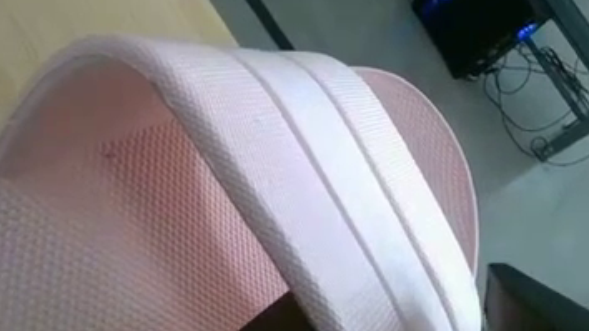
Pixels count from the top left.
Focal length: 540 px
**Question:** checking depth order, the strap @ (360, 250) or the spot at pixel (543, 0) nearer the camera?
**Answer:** strap @ (360, 250)

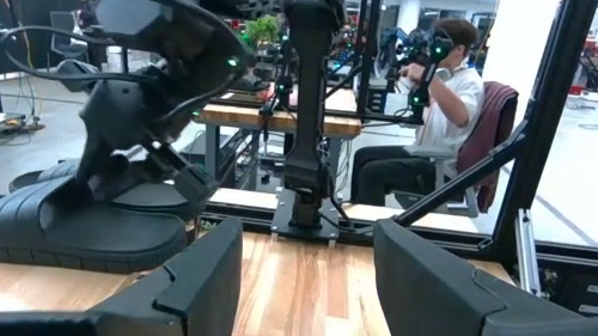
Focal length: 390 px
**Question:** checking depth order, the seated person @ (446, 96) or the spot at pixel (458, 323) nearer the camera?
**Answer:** spot at pixel (458, 323)

